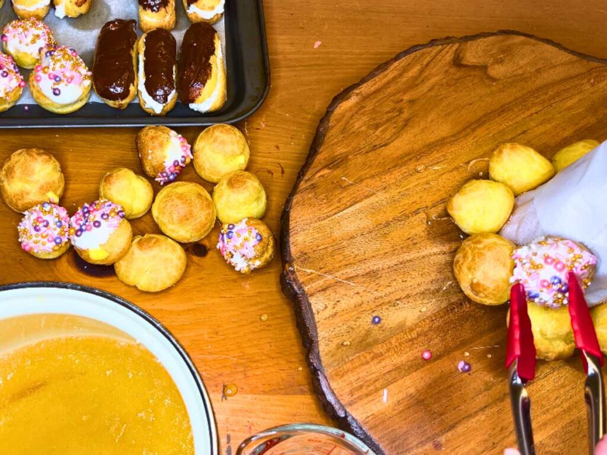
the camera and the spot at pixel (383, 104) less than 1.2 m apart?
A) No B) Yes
B

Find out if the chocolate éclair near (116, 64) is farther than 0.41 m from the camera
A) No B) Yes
B

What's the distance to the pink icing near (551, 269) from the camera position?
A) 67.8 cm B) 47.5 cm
A

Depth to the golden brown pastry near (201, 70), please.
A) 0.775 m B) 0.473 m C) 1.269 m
A

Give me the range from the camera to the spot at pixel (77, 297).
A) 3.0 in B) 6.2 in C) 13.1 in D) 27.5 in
D

